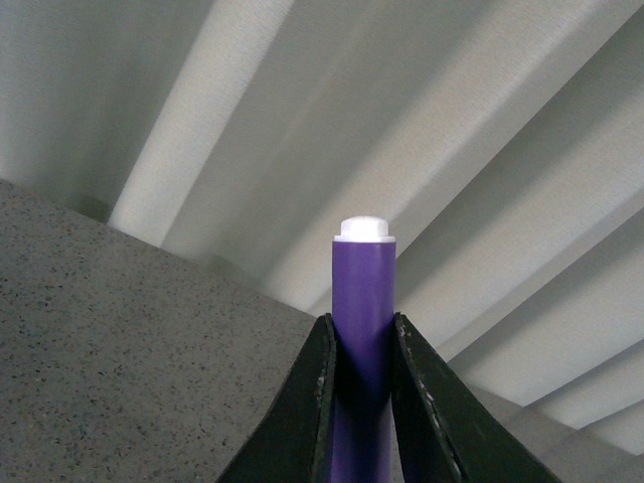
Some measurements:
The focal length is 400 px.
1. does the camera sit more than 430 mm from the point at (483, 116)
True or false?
false
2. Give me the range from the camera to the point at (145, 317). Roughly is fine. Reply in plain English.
It's roughly 282 mm from the lens.
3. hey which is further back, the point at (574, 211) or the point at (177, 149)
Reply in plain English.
The point at (574, 211) is the more distant one.
